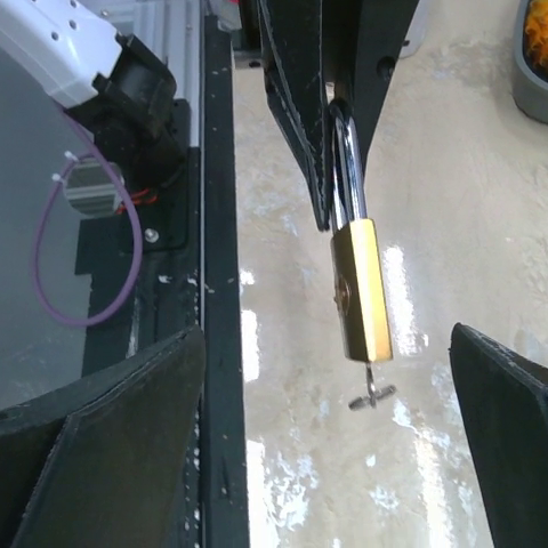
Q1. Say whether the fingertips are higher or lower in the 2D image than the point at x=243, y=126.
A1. Lower

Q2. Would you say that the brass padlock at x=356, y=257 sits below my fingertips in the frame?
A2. No

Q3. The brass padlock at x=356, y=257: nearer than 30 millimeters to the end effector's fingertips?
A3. No

